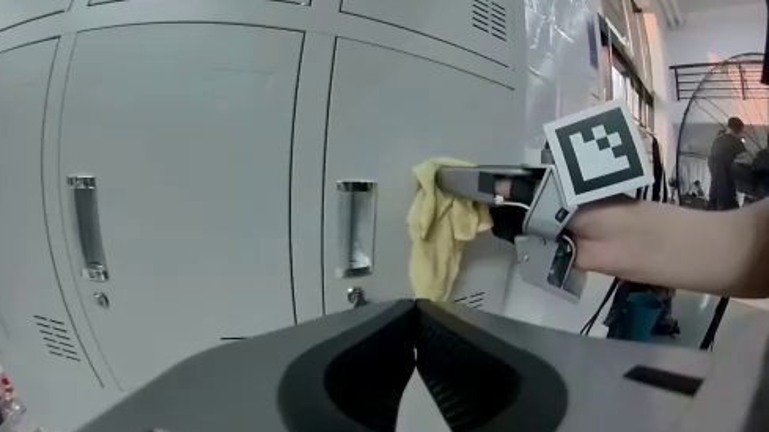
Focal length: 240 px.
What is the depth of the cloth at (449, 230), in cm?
27.0
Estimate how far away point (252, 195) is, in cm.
19.7
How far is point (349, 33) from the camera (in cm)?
21.9
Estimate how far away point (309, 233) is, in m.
0.224
